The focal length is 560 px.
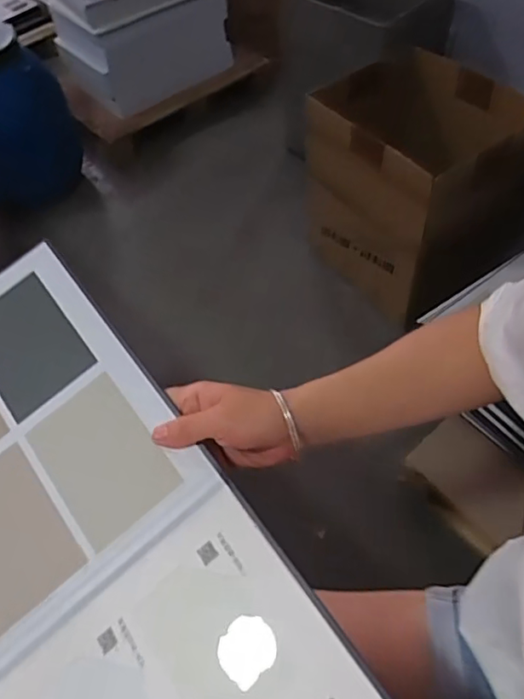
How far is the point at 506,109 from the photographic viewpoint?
1.225 metres

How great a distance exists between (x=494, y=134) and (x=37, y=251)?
40.76 inches

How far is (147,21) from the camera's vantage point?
1.926 meters

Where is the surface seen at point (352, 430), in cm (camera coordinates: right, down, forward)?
(7.2, 6.3, 45.5)

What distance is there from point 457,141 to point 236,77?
4.287 ft

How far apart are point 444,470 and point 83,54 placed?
185.8cm

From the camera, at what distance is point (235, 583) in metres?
0.396

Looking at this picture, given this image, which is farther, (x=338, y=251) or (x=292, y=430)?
(x=338, y=251)

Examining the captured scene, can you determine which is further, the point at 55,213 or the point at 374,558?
the point at 55,213

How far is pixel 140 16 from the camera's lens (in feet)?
6.145

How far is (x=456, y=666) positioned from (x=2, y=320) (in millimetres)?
499

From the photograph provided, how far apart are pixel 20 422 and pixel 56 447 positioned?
0.132m

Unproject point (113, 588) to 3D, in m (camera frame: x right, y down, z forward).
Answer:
(-0.105, 0.167, 0.409)

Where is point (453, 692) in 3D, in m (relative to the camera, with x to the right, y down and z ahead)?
(0.161, 0.286, 0.500)

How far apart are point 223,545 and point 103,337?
18.9cm

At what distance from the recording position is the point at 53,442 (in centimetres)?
57.5

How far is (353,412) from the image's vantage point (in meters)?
0.453

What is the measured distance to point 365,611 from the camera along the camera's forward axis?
22.17 inches

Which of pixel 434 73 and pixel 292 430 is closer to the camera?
pixel 292 430

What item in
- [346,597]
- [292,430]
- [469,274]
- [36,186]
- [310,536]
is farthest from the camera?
[36,186]

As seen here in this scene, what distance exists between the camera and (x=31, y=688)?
1.304 feet

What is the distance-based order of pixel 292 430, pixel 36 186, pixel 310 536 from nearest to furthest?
pixel 292 430
pixel 310 536
pixel 36 186

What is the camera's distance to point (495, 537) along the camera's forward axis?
3.747ft
